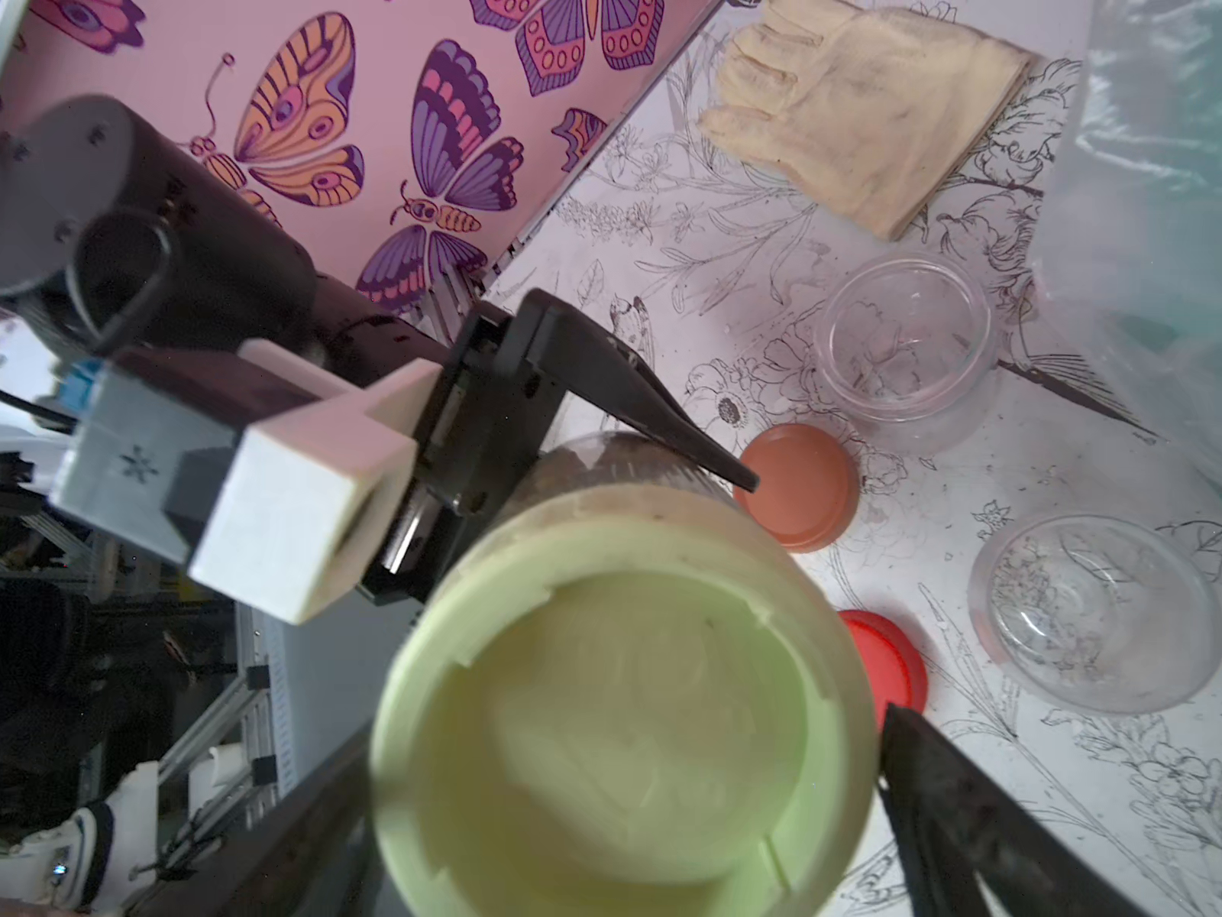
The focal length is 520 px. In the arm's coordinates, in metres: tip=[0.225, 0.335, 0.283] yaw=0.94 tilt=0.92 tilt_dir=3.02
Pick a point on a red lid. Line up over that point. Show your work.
Red lid: pixel (884, 667)
Spot straight below the gripper: (642, 744)
Offset right in the image ≈ 0.004 m
Offset up in the image ≈ 0.000 m
Image right, in the arm's axes = (cos(yaw), sin(yaw)) = (cos(0.94), sin(0.94)) = (0.590, 0.808)
Image up, in the arm's axes = (-sin(yaw), cos(yaw)) = (-0.808, 0.590)
Move = offset right * image right + offset up * image up = 0.004 * (0.590, 0.808) + 0.000 * (-0.808, 0.590) = (0.002, 0.003) m
Target = tip + move = (0.225, 0.335) + (0.002, 0.003) = (0.227, 0.338) m
Distance to move = sqrt(0.002^2 + 0.003^2) = 0.004 m
Lined up before the move (within 0.02 m)? 0.004 < 0.02, so yes
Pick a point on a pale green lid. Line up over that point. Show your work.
Pale green lid: pixel (625, 738)
Spot straight below the gripper: (642, 744)
Offset right in the image ≈ 0.000 m
Offset up in the image ≈ 0.001 m
Image right, in the arm's axes = (cos(yaw), sin(yaw)) = (cos(0.94), sin(0.94)) = (0.590, 0.808)
Image up, in the arm's axes = (-sin(yaw), cos(yaw)) = (-0.808, 0.590)
Move = offset right * image right + offset up * image up = 0.000 * (0.590, 0.808) + 0.001 * (-0.808, 0.590) = (-0.001, 0.001) m
Target = tip + move = (0.225, 0.335) + (-0.001, 0.001) = (0.224, 0.336) m
Distance to move = sqrt((-0.001)^2 + 0.001^2) = 0.001 m
Lined up before the move (within 0.02 m)? 0.001 < 0.02, so yes
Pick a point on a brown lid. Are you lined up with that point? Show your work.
Brown lid: pixel (800, 484)
Spot straight below the gripper: (642, 744)
Offset right in the image ≈ -0.036 m, after correcting for the viewing angle (in raw pixels, the point is right of the landing spot)
Offset up in the image ≈ 0.105 m
Image right, in the arm's axes = (cos(yaw), sin(yaw)) = (cos(0.94), sin(0.94)) = (0.590, 0.808)
Image up, in the arm's axes = (-sin(yaw), cos(yaw)) = (-0.808, 0.590)
Move = offset right * image right + offset up * image up = -0.036 * (0.590, 0.808) + 0.105 * (-0.808, 0.590) = (-0.106, 0.033) m
Target = tip + move = (0.225, 0.335) + (-0.106, 0.033) = (0.119, 0.368) m
Distance to move = sqrt((-0.106)^2 + 0.033^2) = 0.111 m
Lined up (within 0.02 m)? 0.111 >= 0.02, so no
